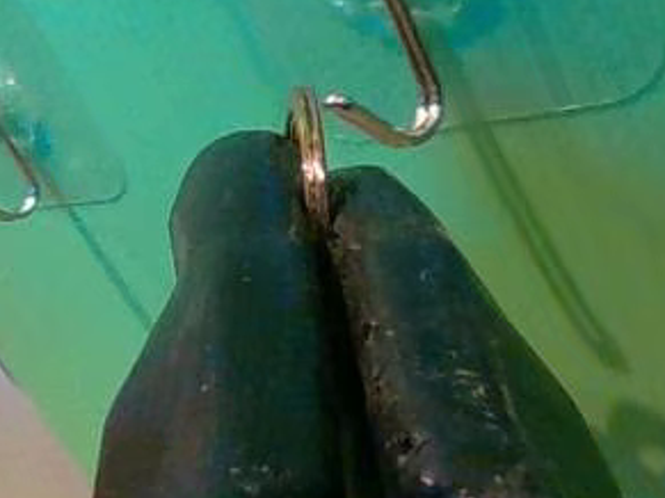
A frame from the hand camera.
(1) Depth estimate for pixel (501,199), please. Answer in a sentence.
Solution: I'd say 13.7 cm.
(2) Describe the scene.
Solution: Two dark gripper fingers pinch a thin metal ring, holding it close to the tip of a bent metal hook. The hook is on a clear plastic backing against a smooth coloured surface, and part of another hook is visible at the left.
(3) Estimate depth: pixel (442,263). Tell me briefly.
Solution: 8.0 cm, roughly.
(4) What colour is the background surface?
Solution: Green to teal
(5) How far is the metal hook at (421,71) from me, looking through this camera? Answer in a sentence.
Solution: It's about 12.4 cm away.
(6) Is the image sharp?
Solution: No, it looks soft and grainy, with little fine detail.
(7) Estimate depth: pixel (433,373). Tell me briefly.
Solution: Roughly 6.7 cm from the viewpoint.
